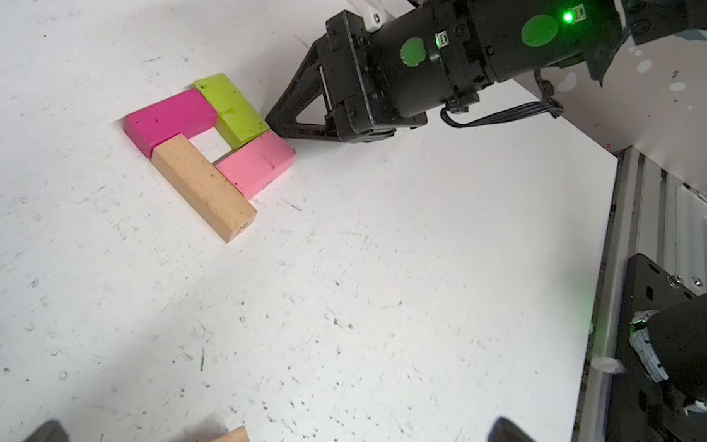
Question: Need depth of point (246, 379) from the camera. Answer in inches. Return JSON.
Answer: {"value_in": 9}

Question: Quick one: depth of the tan stem at (205, 187) in inches? Return JSON.
Answer: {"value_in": 10}

Question: Given 20 inches, is point (652, 401) nearer the camera than that? Return JSON.
Answer: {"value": true}

Question: Is point (363, 248) less than 20 inches away from where the picture was taken? Return JSON.
Answer: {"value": true}

Question: What distance separates point (654, 337) from the camera in inches? Return JSON.
Answer: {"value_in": 15}

Question: What's the distance from my viewpoint to point (222, 181) in inches? Return JSON.
Answer: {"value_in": 11}

Question: Camera distance of point (376, 282) in inches? Return JSON.
Answer: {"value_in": 12}

